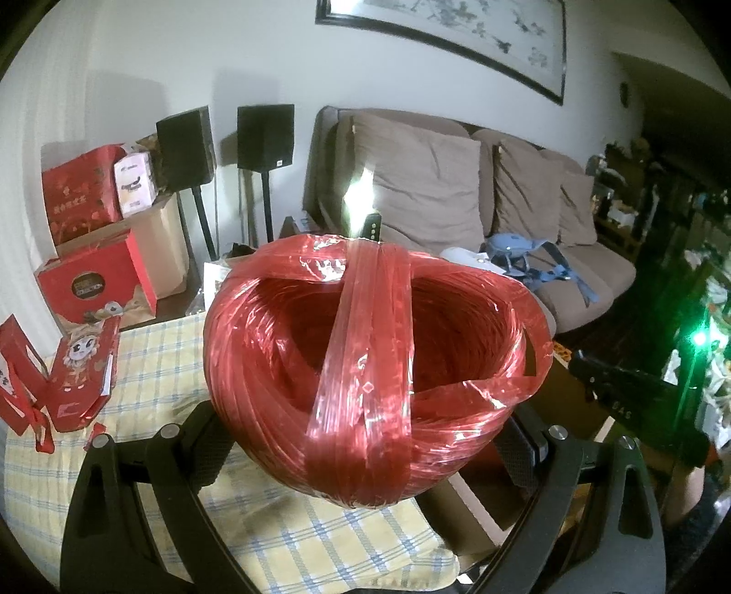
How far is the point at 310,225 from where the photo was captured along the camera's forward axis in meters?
0.982

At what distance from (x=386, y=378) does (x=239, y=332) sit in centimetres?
4.7

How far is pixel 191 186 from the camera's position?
0.668 m

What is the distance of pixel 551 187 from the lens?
47.08 inches

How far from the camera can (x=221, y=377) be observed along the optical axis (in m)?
0.072

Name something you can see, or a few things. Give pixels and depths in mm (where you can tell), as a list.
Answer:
- framed painting [457,32]
- red twine ball [373,370]: 67 mm

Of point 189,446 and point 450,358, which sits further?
point 450,358

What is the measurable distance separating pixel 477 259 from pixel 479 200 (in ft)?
1.655

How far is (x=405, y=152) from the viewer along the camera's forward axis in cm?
87.5

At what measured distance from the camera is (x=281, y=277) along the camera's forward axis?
0.292 ft

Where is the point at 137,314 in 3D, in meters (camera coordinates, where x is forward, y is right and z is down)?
(0.583, -0.615, 0.055)

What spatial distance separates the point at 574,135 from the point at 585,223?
34.11 inches

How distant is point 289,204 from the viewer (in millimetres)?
1129

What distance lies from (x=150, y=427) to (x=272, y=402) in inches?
11.74

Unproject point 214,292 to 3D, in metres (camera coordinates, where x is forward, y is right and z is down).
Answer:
(0.659, -0.386, -0.003)

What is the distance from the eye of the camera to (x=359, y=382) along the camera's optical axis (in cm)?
6.5

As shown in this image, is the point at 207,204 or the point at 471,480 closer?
the point at 471,480

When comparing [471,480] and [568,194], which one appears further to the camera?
[568,194]
